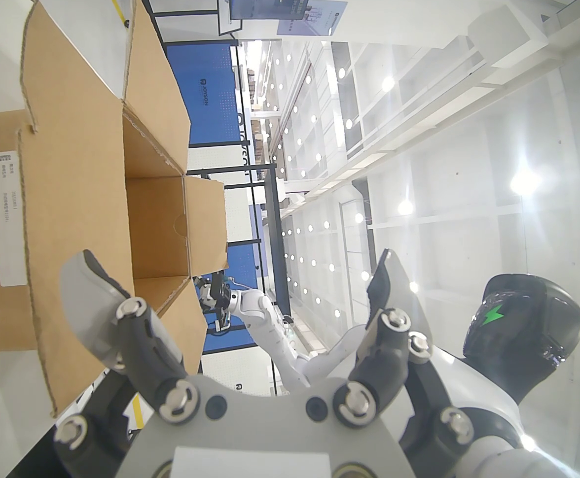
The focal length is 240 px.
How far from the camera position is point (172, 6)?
2.585 m

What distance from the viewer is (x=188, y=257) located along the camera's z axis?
0.502 m

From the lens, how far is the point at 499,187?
3677mm

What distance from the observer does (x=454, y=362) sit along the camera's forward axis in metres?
0.440

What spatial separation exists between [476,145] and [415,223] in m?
1.529

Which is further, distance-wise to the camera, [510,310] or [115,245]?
[510,310]

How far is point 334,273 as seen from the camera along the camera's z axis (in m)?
6.151

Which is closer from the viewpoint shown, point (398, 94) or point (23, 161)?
point (23, 161)

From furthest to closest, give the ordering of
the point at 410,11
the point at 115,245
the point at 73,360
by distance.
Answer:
the point at 410,11
the point at 115,245
the point at 73,360

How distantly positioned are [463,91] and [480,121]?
602 mm

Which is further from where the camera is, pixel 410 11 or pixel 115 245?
pixel 410 11

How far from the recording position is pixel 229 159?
3184 millimetres

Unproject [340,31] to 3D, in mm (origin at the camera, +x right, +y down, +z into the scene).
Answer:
(644, -2607, 2930)

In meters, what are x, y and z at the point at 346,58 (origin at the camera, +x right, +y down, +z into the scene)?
(1.105, -3.513, 4.592)

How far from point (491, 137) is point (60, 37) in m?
5.082

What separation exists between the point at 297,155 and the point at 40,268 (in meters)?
6.789

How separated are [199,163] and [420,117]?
3683 millimetres

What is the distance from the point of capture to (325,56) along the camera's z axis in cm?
470.1

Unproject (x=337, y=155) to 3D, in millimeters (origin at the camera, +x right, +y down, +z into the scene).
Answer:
(1078, -1919, 5534)

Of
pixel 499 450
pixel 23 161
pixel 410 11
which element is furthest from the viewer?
pixel 410 11

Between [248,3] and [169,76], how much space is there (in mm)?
2656

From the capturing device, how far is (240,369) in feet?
10.726

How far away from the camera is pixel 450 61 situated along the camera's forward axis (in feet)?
11.825
